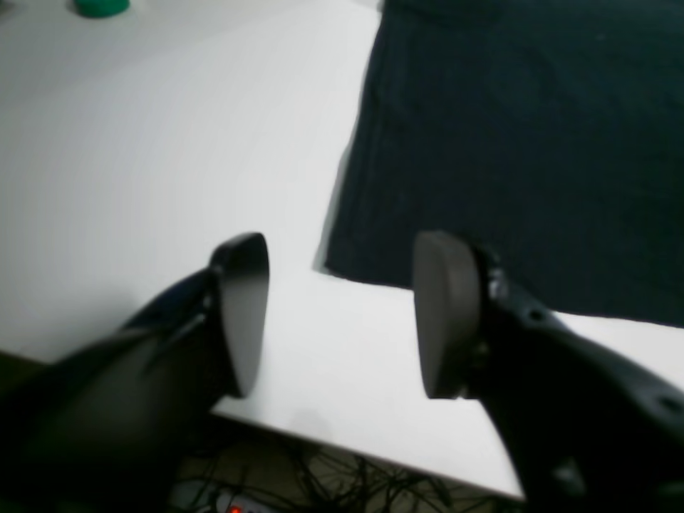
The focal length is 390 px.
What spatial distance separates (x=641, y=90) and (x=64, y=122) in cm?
43.9

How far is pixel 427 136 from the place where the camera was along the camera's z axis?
0.891 feet

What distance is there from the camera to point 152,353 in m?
0.068

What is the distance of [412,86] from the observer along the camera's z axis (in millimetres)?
298

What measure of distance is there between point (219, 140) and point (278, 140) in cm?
4.4

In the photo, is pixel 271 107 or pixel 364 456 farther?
pixel 271 107

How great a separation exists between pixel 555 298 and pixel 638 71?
22.1 centimetres

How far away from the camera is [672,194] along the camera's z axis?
23.8 centimetres

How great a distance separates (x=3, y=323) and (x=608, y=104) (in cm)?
41.8

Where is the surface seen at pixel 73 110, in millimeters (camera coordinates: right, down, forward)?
(-211, -114, 306)

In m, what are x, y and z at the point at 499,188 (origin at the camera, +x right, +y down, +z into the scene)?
(0.100, -0.043, 0.246)

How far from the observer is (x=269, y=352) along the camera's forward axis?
0.664 feet

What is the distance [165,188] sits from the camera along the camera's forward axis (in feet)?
0.858

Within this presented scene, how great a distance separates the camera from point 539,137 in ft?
0.873

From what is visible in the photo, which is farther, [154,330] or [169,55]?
[169,55]

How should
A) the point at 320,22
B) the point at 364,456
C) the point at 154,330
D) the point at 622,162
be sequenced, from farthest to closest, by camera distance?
1. the point at 320,22
2. the point at 622,162
3. the point at 364,456
4. the point at 154,330

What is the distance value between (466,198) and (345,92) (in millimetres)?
131

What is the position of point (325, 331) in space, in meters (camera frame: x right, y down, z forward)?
(-0.009, 0.040, 0.206)

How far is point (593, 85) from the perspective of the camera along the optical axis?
0.953ft

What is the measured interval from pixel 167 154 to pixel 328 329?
176 mm

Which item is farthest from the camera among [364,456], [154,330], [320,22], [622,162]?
[320,22]

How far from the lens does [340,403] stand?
0.615 feet

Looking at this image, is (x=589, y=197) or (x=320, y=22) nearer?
(x=589, y=197)
